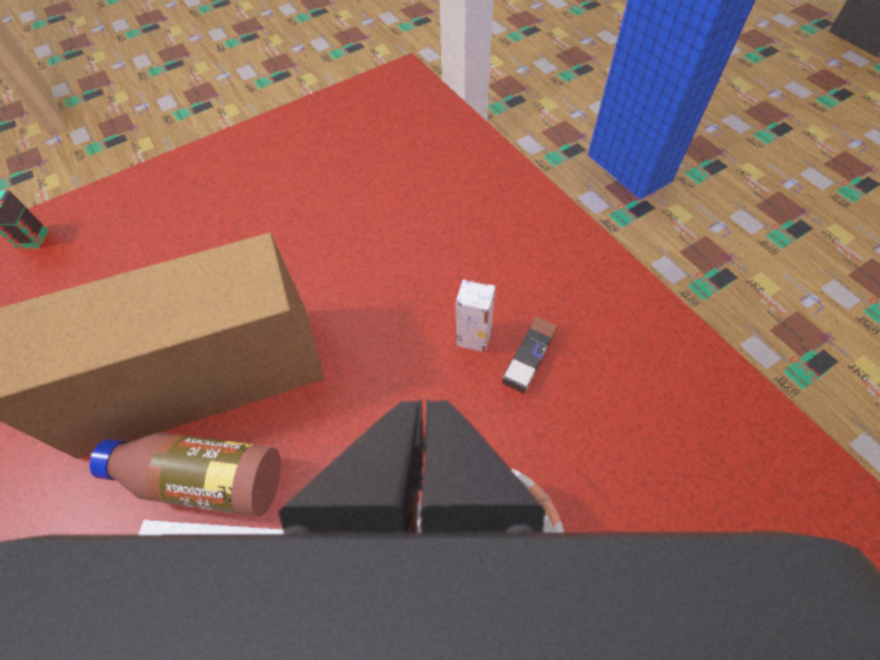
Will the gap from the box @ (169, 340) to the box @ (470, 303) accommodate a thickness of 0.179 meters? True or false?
false
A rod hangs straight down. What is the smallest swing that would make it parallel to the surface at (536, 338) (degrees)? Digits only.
90
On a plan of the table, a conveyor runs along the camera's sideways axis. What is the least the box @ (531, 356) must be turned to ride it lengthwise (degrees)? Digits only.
61
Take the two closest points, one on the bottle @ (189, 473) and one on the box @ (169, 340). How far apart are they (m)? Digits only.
0.007
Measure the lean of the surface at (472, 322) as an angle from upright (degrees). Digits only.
0
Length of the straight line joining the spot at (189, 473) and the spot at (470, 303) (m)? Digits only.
0.243
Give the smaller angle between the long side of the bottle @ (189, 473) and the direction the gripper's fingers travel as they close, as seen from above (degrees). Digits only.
8
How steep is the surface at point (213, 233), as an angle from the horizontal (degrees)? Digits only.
0
